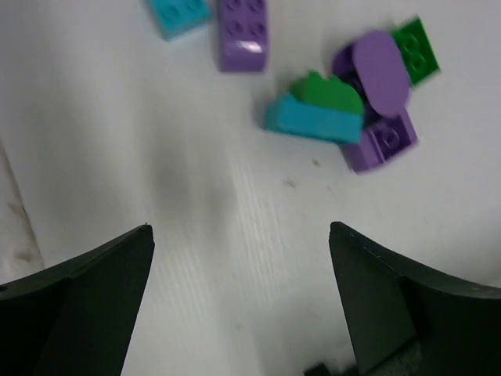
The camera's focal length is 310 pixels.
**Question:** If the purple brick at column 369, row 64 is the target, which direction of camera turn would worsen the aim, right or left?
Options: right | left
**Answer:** left

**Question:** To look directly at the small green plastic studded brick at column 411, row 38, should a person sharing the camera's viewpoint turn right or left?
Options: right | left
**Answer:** right

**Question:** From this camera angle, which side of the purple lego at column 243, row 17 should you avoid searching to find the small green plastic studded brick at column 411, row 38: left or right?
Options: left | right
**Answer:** left

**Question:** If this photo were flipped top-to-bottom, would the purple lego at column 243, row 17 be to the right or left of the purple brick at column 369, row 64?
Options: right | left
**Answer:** left

